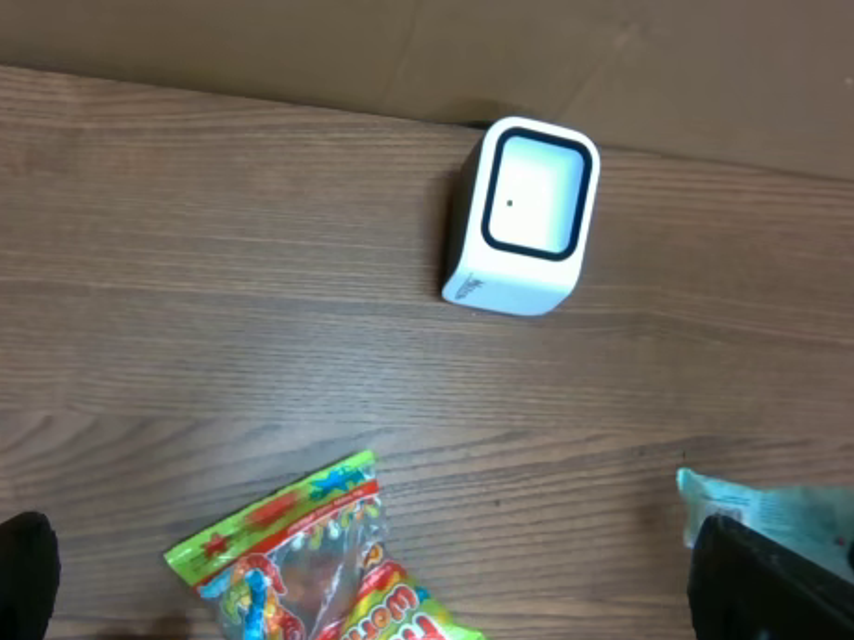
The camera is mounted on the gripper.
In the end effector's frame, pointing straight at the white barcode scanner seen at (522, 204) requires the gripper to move down.
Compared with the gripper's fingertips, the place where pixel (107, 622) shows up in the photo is lower.
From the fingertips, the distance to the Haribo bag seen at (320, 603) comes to 29.4 cm.
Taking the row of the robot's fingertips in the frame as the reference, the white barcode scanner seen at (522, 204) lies above it.
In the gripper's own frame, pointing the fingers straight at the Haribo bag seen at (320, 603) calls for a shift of 2.7 cm left and 23.0 cm down.
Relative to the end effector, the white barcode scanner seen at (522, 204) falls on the right.
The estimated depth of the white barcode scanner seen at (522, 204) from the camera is 41.8 cm.
